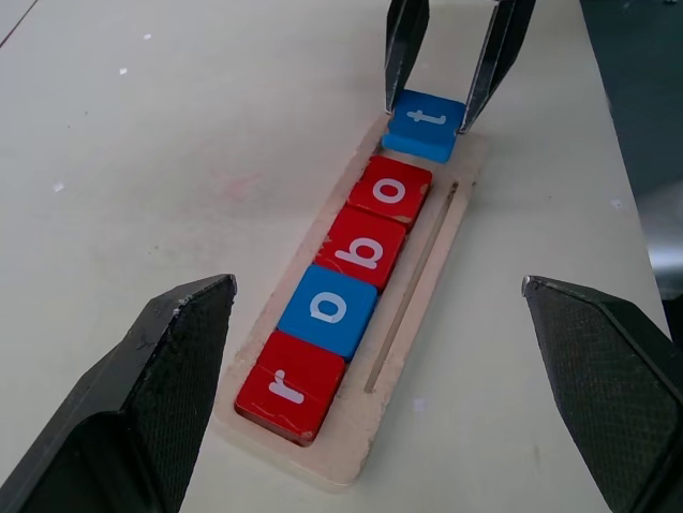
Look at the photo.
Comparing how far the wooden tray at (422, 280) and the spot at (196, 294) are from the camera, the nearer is the spot at (196, 294).
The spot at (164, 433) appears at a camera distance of 0.066 metres.
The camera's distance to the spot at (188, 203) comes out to 0.208 metres.
